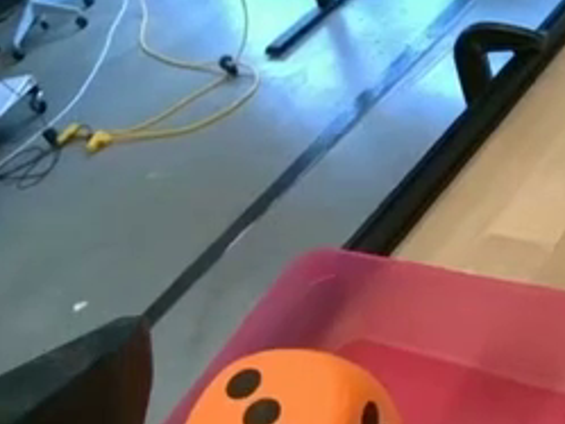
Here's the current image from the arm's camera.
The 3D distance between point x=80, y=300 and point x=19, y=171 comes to 1.04 m.
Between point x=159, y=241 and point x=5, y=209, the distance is 0.85 m.
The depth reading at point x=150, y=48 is 3.48 m.
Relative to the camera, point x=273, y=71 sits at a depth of 2.82 m.
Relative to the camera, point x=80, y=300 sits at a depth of 2.14 m.
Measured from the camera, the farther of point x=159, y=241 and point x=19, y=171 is point x=19, y=171.
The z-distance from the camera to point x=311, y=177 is 2.16 m.
